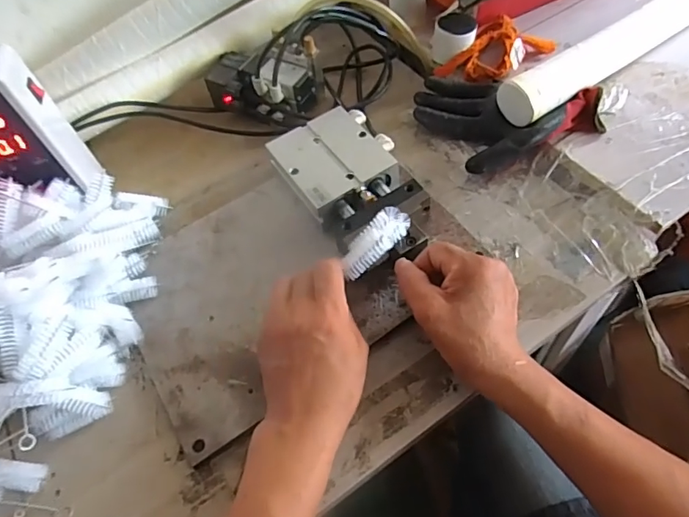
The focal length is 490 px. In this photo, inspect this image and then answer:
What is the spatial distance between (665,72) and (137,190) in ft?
2.136

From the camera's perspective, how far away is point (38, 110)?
47.1cm

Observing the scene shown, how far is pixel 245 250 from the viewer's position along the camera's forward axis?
500 mm

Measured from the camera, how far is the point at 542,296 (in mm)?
438

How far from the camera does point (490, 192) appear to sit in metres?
0.513

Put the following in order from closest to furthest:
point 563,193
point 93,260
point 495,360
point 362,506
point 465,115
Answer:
1. point 495,360
2. point 93,260
3. point 563,193
4. point 465,115
5. point 362,506

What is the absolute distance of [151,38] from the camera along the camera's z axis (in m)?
0.581

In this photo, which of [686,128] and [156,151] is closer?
[686,128]

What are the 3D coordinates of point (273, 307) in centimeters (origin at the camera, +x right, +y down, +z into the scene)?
(-5.5, 3.8, 39.1)

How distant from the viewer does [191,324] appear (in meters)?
0.466

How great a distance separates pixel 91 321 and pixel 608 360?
89.2 centimetres

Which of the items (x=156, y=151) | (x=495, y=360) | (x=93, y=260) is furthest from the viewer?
(x=156, y=151)

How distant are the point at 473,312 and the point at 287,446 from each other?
16.4 cm

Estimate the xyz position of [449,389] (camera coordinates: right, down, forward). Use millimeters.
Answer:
(89, 110, 408)

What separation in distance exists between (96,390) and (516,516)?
1.348 feet

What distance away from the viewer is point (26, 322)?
1.371ft

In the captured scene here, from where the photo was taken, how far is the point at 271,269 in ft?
1.587

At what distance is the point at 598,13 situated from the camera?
0.649 m

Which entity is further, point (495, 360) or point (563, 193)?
point (563, 193)

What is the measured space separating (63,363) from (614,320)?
3.030 ft

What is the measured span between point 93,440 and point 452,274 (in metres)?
0.333

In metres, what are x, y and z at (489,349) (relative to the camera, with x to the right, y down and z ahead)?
(0.108, 0.067, 0.356)

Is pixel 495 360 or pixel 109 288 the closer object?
pixel 495 360
